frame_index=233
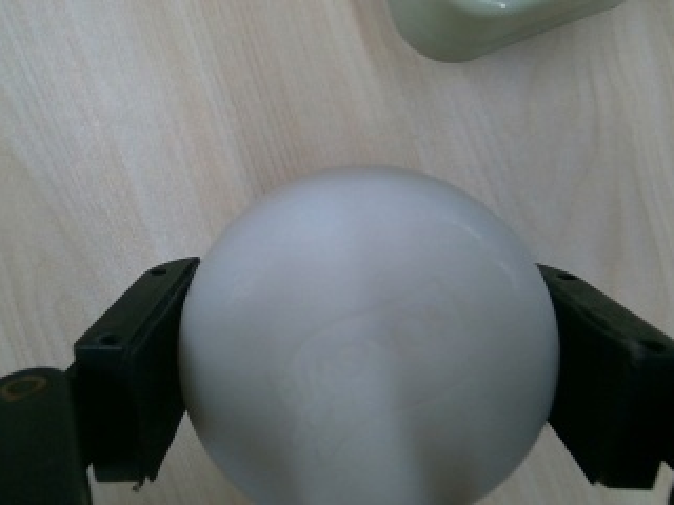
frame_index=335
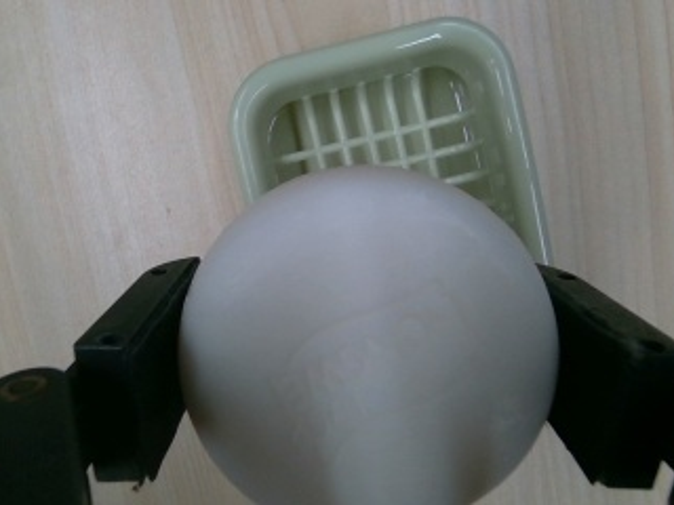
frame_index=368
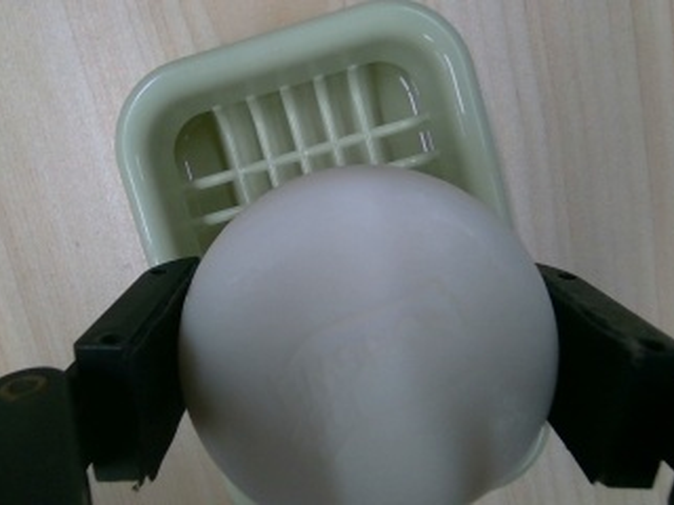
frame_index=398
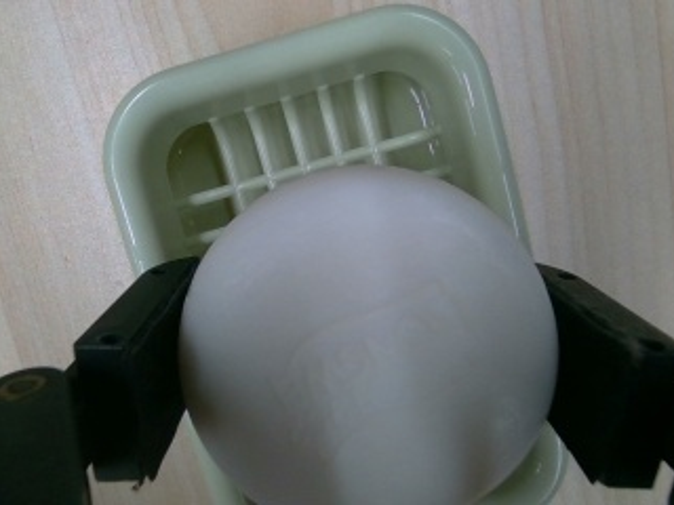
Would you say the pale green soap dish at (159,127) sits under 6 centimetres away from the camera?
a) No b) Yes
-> a) No
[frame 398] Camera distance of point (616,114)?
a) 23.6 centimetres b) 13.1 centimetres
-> b) 13.1 centimetres
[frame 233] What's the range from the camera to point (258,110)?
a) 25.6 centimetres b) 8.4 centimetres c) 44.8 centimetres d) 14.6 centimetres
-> d) 14.6 centimetres
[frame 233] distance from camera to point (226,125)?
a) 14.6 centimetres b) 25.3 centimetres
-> a) 14.6 centimetres
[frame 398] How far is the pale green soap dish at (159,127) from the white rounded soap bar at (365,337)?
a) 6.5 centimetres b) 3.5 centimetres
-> a) 6.5 centimetres
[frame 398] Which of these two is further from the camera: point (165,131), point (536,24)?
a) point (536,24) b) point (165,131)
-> a) point (536,24)
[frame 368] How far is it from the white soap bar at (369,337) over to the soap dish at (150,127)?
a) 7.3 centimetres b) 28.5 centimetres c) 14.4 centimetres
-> a) 7.3 centimetres
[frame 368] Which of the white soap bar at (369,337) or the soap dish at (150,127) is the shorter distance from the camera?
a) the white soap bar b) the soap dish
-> a) the white soap bar
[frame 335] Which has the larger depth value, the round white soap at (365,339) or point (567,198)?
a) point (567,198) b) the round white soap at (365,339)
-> a) point (567,198)
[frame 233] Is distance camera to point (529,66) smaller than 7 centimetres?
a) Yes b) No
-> b) No
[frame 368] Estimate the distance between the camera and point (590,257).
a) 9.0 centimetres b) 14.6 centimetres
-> b) 14.6 centimetres
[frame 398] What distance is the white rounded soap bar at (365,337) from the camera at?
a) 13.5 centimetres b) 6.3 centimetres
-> b) 6.3 centimetres
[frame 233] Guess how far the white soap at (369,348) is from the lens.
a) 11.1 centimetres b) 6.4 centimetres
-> b) 6.4 centimetres
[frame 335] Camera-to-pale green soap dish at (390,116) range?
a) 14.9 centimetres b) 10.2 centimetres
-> a) 14.9 centimetres
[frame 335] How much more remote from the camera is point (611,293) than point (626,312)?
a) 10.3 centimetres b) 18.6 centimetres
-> a) 10.3 centimetres
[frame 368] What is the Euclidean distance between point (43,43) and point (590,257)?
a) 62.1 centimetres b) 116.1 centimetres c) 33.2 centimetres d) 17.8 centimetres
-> d) 17.8 centimetres
